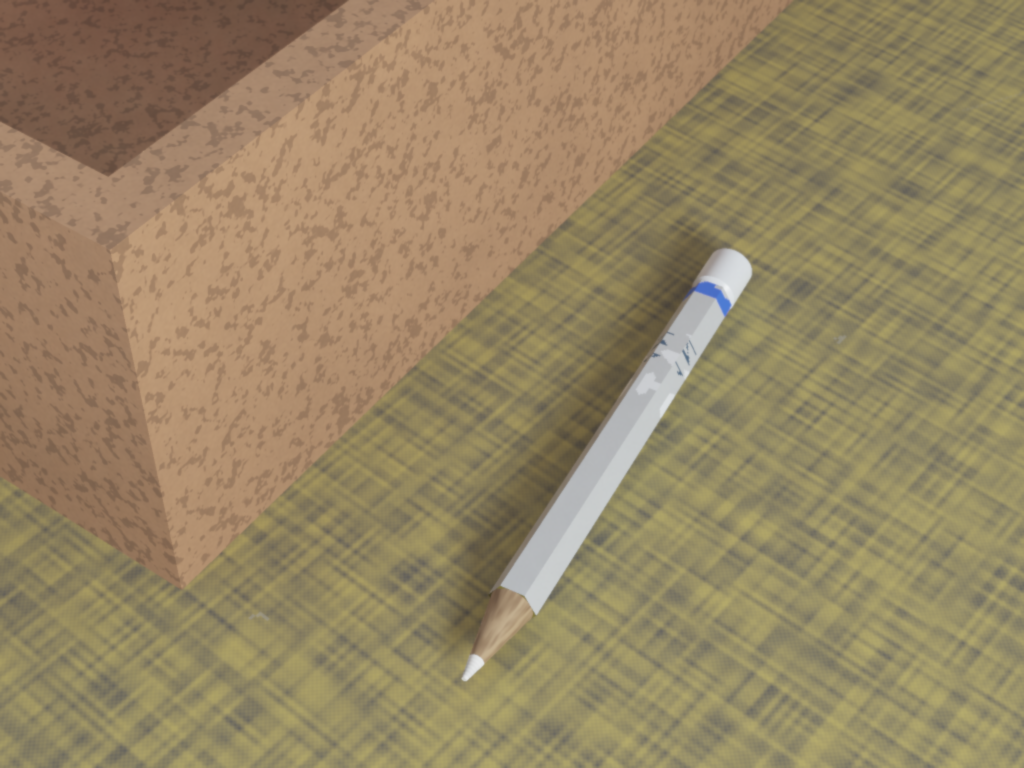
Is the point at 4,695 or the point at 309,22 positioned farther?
the point at 309,22

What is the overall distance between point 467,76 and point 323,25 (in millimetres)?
33

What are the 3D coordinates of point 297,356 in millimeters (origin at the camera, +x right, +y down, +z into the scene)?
(-35, -5, 280)

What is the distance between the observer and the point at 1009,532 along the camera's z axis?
0.956ft

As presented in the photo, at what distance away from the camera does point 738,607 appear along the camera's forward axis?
28.0 cm

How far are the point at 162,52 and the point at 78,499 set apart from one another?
13.4 cm

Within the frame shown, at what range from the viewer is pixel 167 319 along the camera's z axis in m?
0.244

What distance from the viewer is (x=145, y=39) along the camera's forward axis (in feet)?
1.256

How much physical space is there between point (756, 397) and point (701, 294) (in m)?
0.023

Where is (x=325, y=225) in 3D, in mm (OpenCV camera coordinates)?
(-30, -25, 270)

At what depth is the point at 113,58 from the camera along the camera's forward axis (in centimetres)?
37.8

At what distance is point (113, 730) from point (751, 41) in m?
0.218

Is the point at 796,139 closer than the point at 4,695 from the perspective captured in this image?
No

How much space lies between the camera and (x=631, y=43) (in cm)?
33.7

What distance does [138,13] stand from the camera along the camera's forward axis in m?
0.390

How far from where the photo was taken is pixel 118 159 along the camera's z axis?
35.3cm
